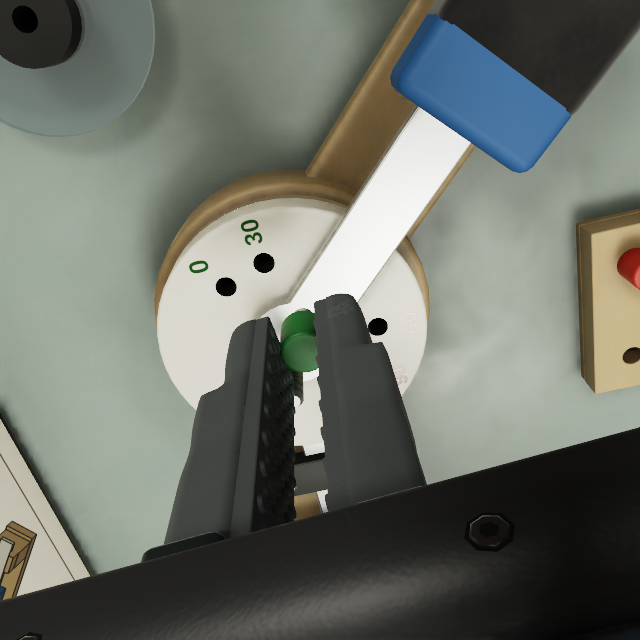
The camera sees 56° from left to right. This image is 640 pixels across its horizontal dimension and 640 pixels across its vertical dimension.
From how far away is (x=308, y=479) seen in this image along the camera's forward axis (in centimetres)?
24.2

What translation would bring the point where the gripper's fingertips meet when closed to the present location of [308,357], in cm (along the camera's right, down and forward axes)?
(0.1, 0.4, -0.5)

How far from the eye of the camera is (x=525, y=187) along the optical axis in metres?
0.221

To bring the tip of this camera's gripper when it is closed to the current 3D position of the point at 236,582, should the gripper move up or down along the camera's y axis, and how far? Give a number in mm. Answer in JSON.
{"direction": "down", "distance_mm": 22}

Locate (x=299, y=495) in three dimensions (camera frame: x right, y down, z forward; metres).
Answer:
(-0.009, 0.074, 0.256)

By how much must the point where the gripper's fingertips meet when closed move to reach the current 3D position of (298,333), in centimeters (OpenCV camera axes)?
(-0.1, -0.2, -0.8)

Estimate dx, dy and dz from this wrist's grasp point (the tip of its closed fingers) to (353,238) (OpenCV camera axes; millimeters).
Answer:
(15, -31, 32)

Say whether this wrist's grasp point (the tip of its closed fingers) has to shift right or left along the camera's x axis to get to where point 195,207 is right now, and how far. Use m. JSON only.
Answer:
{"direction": "left", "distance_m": 0.041}

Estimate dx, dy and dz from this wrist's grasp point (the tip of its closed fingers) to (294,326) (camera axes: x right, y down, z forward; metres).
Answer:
(-0.002, -0.004, -0.005)

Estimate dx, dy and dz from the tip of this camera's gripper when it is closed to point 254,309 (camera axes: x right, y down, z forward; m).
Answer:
(-0.017, -0.009, 0.045)

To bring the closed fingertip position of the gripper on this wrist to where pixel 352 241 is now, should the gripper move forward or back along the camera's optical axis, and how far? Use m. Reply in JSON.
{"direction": "forward", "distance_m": 0.032}

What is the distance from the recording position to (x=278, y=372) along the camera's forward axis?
0.467 feet

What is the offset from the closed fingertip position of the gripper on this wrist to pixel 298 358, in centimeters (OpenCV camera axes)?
(-0.1, 0.4, -0.5)

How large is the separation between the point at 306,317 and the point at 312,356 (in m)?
0.011

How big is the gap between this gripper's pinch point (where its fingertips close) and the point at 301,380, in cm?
2.7

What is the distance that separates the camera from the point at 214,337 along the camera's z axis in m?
0.205

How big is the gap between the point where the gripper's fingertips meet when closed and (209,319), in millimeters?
57

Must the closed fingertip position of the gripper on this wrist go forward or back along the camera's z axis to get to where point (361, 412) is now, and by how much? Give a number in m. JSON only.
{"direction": "back", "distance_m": 0.053}
